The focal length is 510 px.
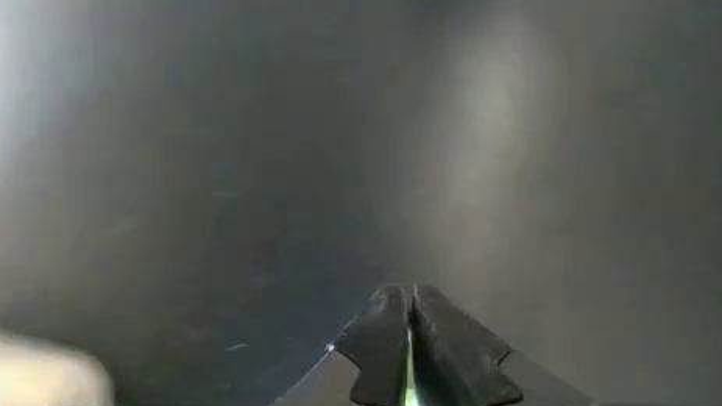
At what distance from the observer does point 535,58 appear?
0.23 m

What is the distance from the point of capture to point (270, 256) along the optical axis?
0.745ft

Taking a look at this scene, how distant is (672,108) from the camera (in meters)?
0.22

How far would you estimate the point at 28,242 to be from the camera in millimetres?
240

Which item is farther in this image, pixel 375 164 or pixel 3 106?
pixel 3 106

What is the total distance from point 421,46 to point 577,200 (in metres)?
0.10

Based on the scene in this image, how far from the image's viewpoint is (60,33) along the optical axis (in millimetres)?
260

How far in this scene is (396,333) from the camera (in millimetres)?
79

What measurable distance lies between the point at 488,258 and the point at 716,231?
0.10 m

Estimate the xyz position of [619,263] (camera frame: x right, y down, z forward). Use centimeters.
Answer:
(11.0, 2.6, 21.2)

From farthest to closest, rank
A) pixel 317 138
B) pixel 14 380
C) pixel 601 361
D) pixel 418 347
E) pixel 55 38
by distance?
1. pixel 55 38
2. pixel 317 138
3. pixel 601 361
4. pixel 14 380
5. pixel 418 347

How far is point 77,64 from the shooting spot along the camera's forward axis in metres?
0.26

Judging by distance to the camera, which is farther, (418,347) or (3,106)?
(3,106)

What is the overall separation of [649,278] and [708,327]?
1.18 inches

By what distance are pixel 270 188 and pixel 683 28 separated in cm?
20.2

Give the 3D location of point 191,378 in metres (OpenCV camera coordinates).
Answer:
(-0.075, 0.077, 0.220)

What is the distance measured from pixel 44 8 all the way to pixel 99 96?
60mm

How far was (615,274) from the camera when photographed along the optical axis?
0.694 ft

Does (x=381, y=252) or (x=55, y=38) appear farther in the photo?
(x=55, y=38)

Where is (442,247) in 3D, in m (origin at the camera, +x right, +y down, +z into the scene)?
(0.035, 0.020, 0.221)

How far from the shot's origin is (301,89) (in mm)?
241

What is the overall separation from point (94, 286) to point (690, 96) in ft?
0.93

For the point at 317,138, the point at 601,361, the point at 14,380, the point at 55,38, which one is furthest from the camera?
the point at 55,38
